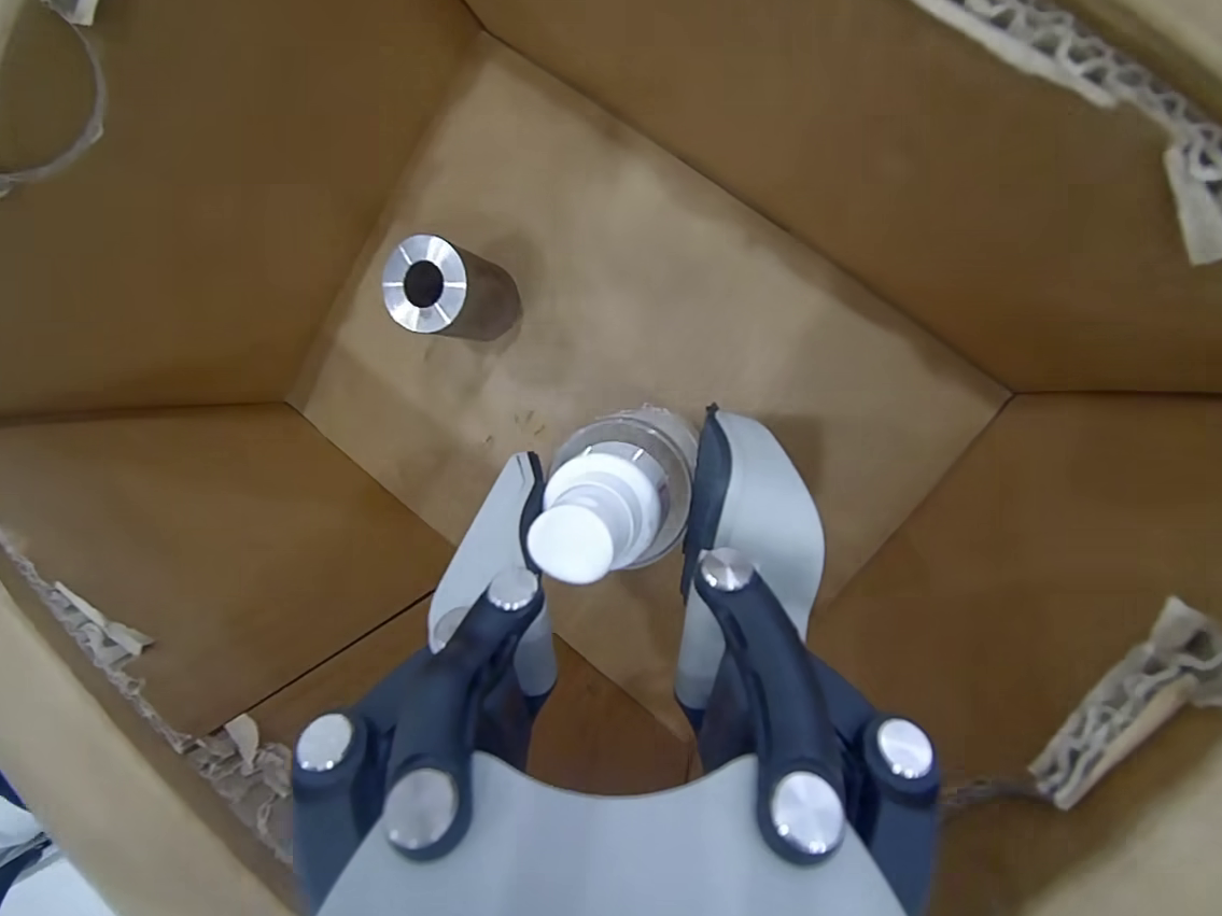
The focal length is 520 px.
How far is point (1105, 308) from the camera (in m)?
0.11
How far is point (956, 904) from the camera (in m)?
0.09
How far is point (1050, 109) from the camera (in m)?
0.07
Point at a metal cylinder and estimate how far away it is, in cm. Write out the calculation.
Position in the image: (436, 289)
Endpoints: (383, 278), (518, 296)
Size in the image = √((518 − 383)² + (296 − 278)²) = 136 px
True size ≈ 5.7 cm
Distance = focal length × true size / size in the image = 520 × 5.7 / 136 = 21.8 cm
